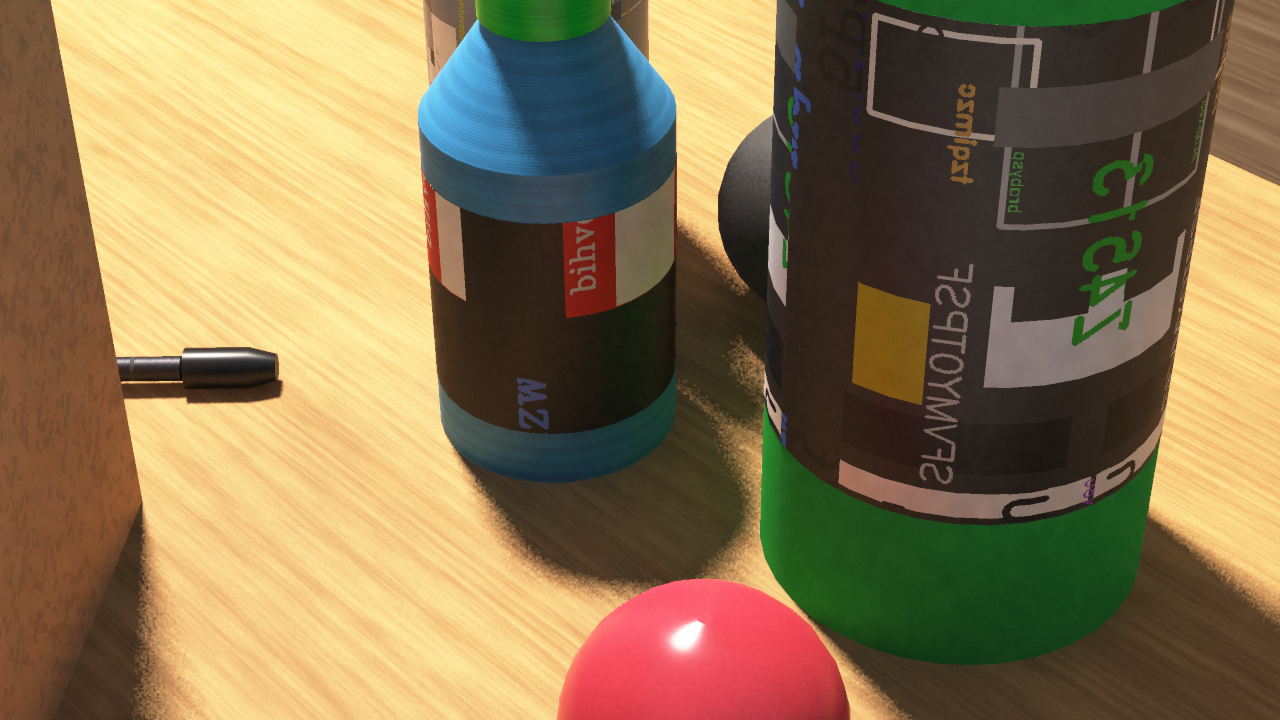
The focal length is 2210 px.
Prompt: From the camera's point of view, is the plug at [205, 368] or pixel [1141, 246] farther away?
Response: The farther one is the plug at [205, 368].

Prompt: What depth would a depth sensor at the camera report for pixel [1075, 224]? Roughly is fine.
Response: Maybe 413 mm.

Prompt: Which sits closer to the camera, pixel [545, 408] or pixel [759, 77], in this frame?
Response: Looks like pixel [545, 408].

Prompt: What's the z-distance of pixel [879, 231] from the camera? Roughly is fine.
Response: It's about 422 mm away.

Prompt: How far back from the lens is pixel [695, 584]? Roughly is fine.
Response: Around 421 mm.

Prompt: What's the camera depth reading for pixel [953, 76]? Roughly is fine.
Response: Somewhere near 396 mm.

